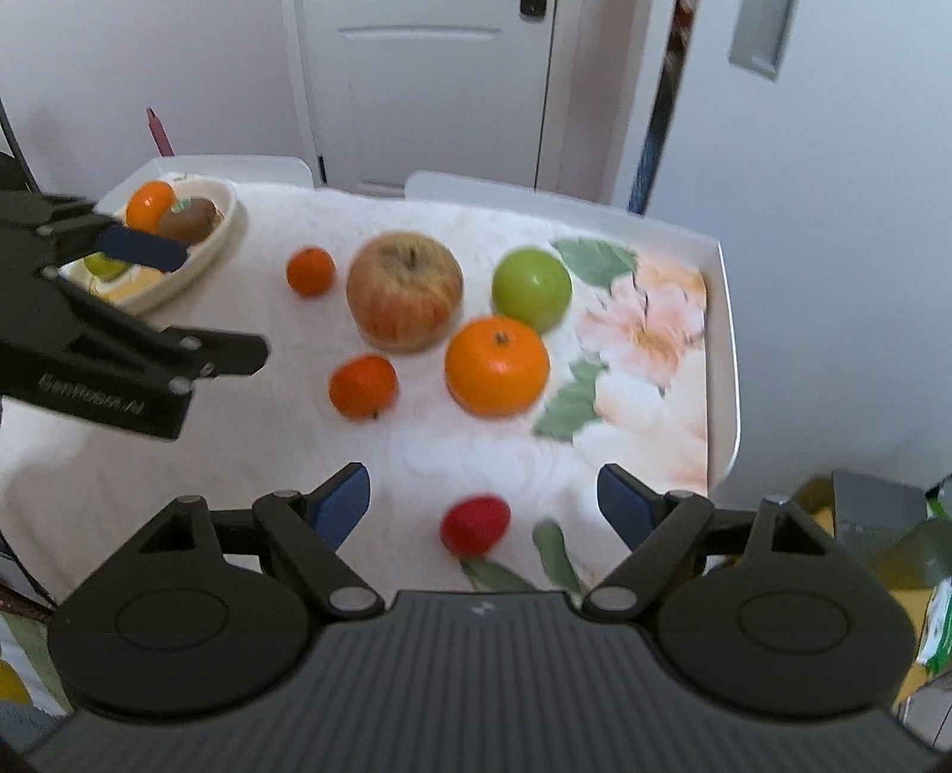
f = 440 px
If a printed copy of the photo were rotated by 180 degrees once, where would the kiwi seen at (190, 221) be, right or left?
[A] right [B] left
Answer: [A]
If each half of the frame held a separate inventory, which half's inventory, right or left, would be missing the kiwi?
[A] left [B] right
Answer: [B]
